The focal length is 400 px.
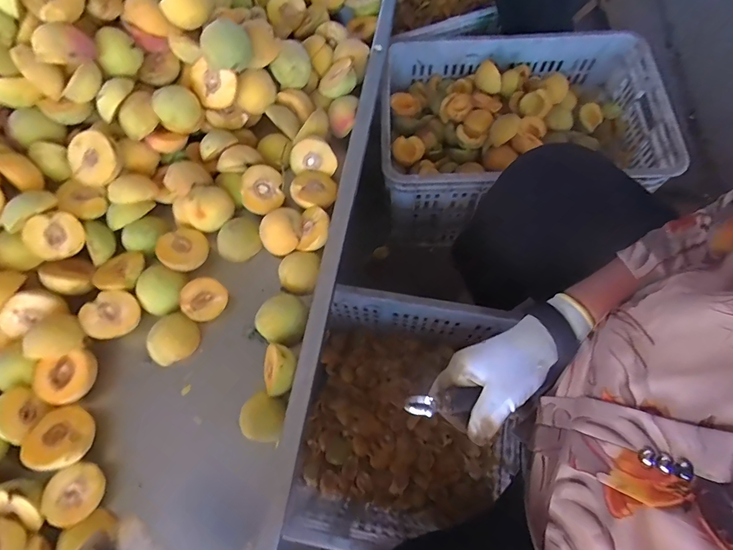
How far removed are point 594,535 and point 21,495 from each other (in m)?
0.526

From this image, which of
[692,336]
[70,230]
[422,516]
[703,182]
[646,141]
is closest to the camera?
[692,336]

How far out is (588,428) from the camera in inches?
11.94

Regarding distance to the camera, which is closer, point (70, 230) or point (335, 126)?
point (70, 230)

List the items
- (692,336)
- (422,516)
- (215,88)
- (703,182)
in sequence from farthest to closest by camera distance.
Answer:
1. (703,182)
2. (422,516)
3. (215,88)
4. (692,336)

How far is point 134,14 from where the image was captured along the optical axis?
19.79 inches

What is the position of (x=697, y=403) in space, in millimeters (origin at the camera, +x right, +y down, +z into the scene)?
(189, 73, 227)

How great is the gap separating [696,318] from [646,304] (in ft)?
0.175

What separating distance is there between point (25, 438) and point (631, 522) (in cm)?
56.7

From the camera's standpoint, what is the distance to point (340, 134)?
0.578 meters

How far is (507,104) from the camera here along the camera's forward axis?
84.6 cm

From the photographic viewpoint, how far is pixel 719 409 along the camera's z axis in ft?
0.706

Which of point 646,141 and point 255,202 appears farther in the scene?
point 646,141

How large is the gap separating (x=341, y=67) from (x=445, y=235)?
0.438 metres

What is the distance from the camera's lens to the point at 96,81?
0.492m

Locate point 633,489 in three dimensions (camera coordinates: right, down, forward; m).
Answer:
(0.171, 0.137, 0.255)

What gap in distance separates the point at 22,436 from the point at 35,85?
397 millimetres

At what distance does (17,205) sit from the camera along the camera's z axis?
1.485 feet

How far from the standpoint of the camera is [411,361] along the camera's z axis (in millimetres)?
819

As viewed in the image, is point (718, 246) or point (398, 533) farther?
point (398, 533)

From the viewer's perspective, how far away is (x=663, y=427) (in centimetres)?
24.3

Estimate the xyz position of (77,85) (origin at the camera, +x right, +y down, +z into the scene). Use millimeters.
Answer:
(-350, -230, 483)

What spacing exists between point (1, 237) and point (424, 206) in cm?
65.0
